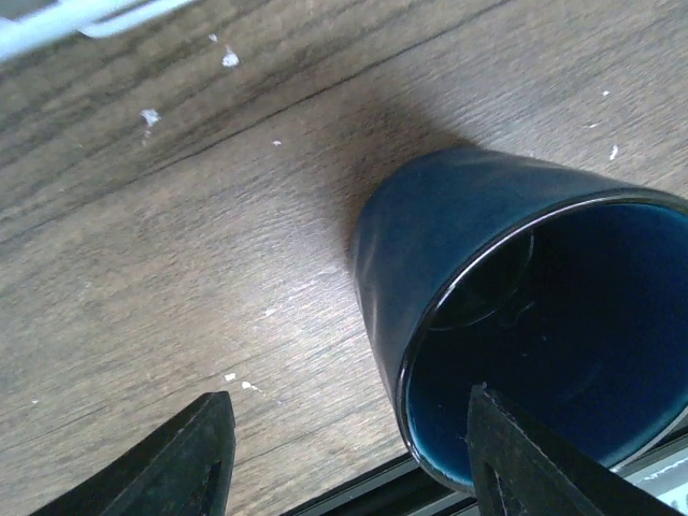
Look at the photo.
What distance along the pointing axis separates the jaws from the dish rack at (32, 24)? -> 2.8 in
For alignment with the dish rack at (32, 24), is a rightward move of the end effector required? True or false? -> false
From the hand camera, give the dish rack at (32, 24)'s vertical offset from the gripper centerline. -> up: 3.3 in
